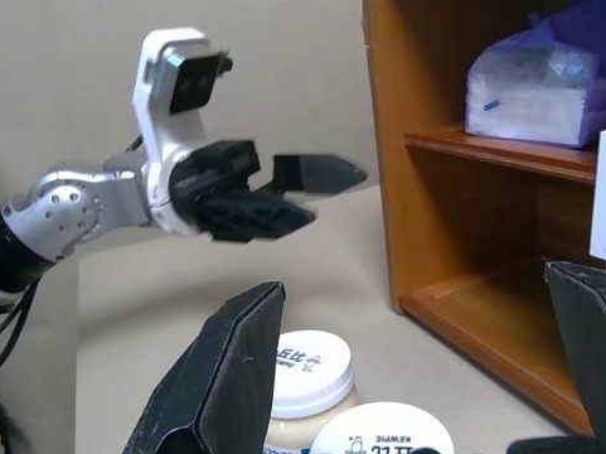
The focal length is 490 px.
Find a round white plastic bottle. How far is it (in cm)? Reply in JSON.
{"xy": [377, 433], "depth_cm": 18.9}
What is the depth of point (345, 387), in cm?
23.3
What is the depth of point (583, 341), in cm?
9.0
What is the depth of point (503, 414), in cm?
32.1
